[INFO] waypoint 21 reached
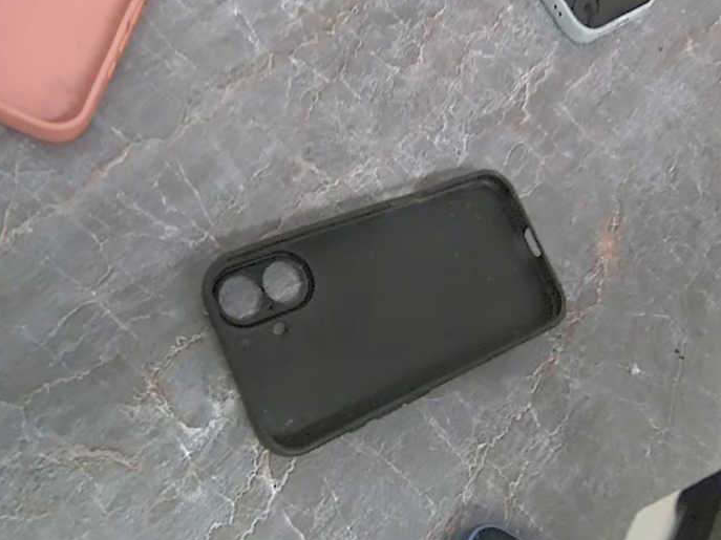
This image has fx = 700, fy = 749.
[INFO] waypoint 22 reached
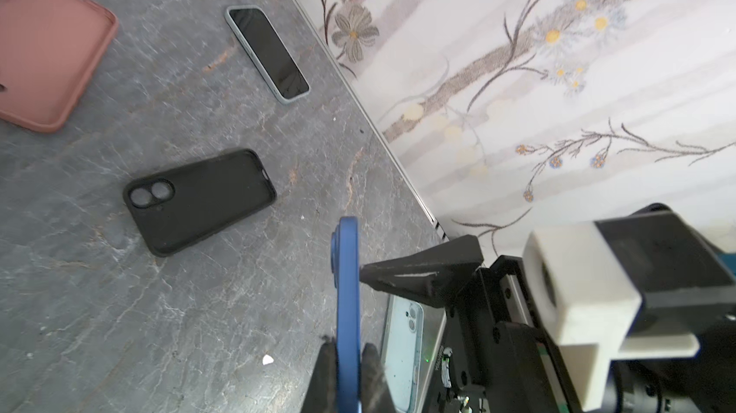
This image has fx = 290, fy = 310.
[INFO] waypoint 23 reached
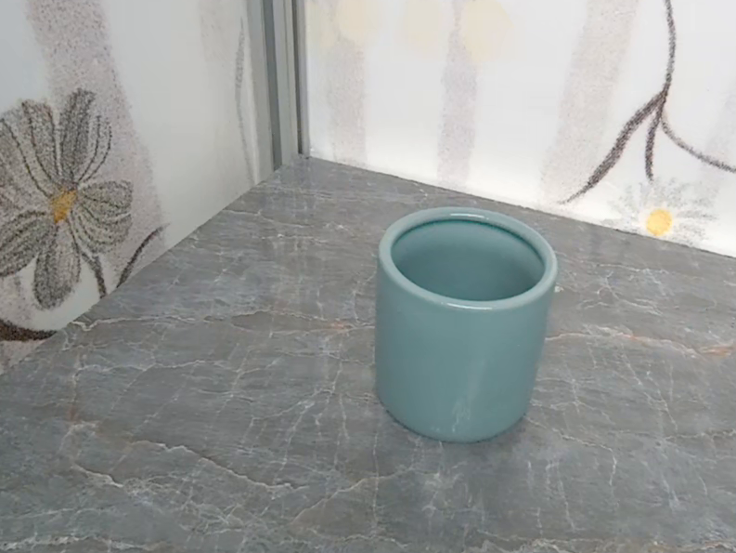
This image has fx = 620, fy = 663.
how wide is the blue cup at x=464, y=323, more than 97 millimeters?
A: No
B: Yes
A
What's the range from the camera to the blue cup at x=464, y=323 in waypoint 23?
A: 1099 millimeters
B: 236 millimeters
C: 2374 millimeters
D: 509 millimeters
B
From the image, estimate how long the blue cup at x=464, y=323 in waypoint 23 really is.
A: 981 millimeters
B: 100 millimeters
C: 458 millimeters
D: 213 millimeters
B
